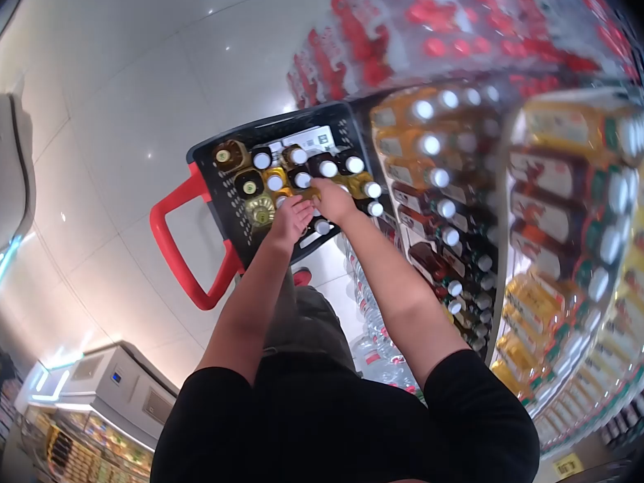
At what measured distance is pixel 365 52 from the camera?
38.7 centimetres

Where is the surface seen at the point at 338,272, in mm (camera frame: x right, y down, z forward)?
(90, 175, 1412)

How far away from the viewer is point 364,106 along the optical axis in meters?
0.853

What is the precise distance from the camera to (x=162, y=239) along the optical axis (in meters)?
0.340

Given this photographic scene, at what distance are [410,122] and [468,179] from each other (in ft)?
0.649

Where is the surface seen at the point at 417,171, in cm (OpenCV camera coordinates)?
(23.2, -16.8, 56.2)

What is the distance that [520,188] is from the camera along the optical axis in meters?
0.310

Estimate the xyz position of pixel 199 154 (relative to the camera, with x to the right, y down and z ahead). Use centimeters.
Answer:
(-28.7, -20.5, 51.9)

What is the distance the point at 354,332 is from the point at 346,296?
34.7 centimetres

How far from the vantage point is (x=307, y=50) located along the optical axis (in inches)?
24.56

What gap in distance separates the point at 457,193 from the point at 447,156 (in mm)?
106

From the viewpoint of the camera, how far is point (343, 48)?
45.3 centimetres

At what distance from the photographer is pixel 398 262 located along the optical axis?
37.4cm

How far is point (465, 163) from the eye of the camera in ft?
1.693

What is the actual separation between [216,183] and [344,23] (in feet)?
1.621

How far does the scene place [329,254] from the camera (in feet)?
4.406
